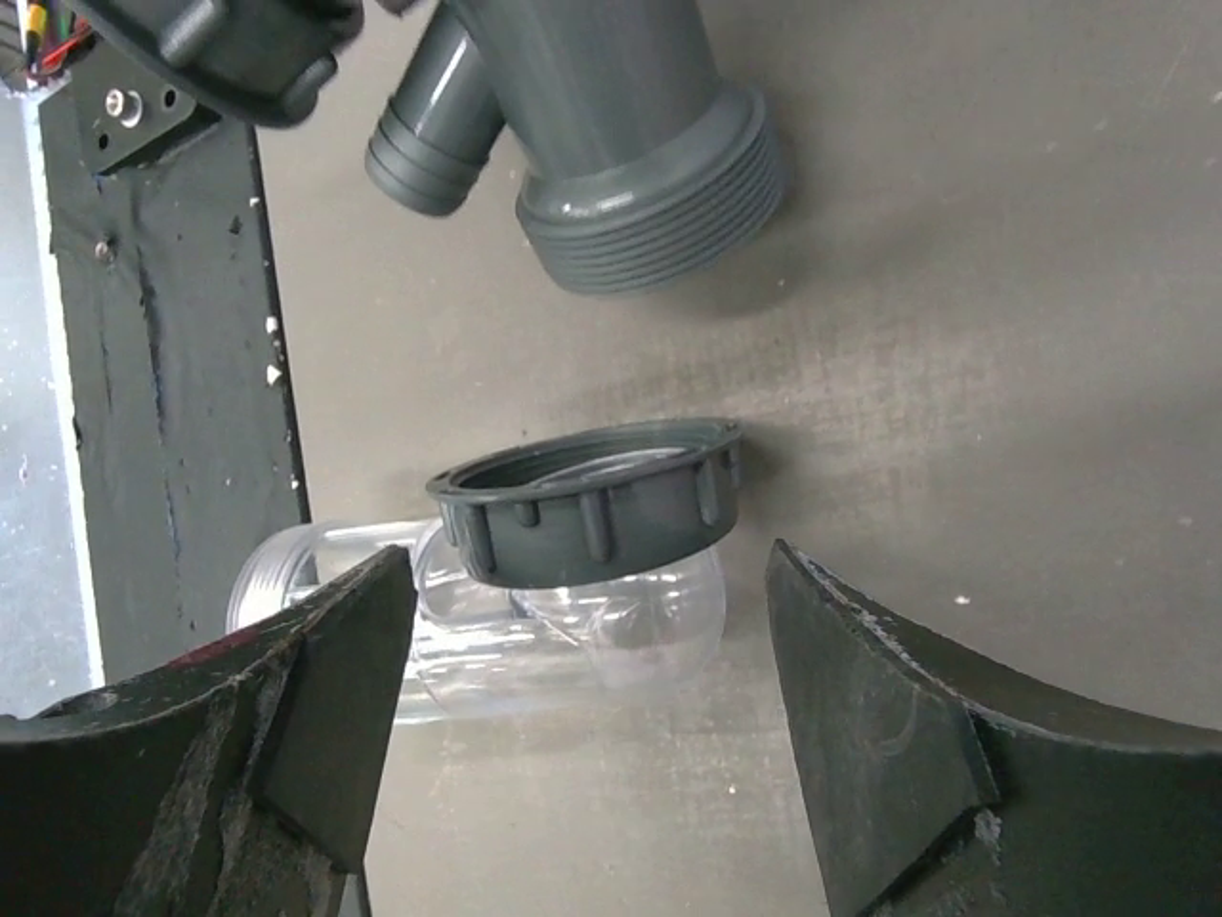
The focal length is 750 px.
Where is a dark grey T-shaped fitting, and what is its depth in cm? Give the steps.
Position in the image: (655, 172)
Edge pixels: (369, 147), (778, 147)
Size in pixels = 778 - 369 = 409 px
True size ≈ 8.0 cm
Distance = focal length × true size / size in pixels = 750 × 8.0 / 409 = 14.7 cm
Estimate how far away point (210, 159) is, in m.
0.268
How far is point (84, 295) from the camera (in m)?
0.296
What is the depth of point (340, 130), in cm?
24.2
